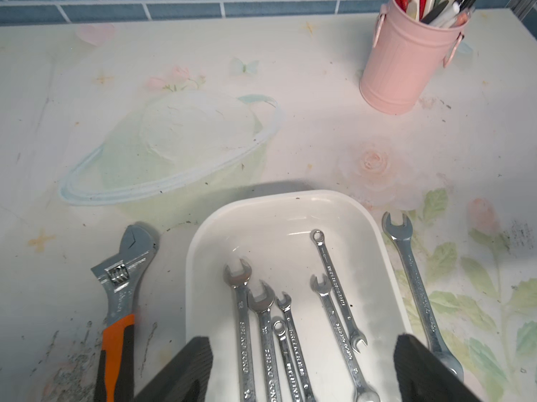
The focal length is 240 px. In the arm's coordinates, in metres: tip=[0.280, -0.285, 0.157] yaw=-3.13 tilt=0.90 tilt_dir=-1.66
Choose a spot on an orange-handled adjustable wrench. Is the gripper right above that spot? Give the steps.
Orange-handled adjustable wrench: pixel (122, 288)
Where the gripper would land: (281, 326)
Offset right in the image ≈ -0.151 m
Offset up in the image ≈ 0.031 m
Image right, in the arm's axes = (cos(yaw), sin(yaw)) = (cos(-3.13), sin(-3.13)) = (-1.000, -0.012)
Image up, in the arm's axes = (-sin(yaw), cos(yaw)) = (0.012, -1.000)
Move = offset right × image right + offset up × image up = -0.151 × (-1.000, -0.012) + 0.031 × (0.012, -1.000) = (0.151, -0.029) m
New position = tip + move = (0.280, -0.285) + (0.151, -0.029) = (0.431, -0.314) m
Length of the move = √(0.151² + (-0.029)²) = 0.154 m
Lined up (within 0.02 m)? 0.154 ≥ 0.02, so no
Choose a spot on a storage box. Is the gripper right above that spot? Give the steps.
Storage box: pixel (203, 240)
Where the gripper would land: (281, 326)
Offset right in the image ≈ -0.069 m
Offset up in the image ≈ 0.061 m
Image right, in the arm's axes = (cos(yaw), sin(yaw)) = (cos(-3.13), sin(-3.13)) = (-1.000, -0.012)
Image up, in the arm's axes = (-sin(yaw), cos(yaw)) = (0.012, -1.000)
Move = offset right × image right + offset up × image up = -0.069 × (-1.000, -0.012) + 0.061 × (0.012, -1.000) = (0.070, -0.060) m
New position = tip + move = (0.280, -0.285) + (0.070, -0.060) = (0.350, -0.345) m
Length of the move = √(0.070² + (-0.060)²) = 0.092 m
Lined up (within 0.02 m)? 0.092 ≥ 0.02, so no
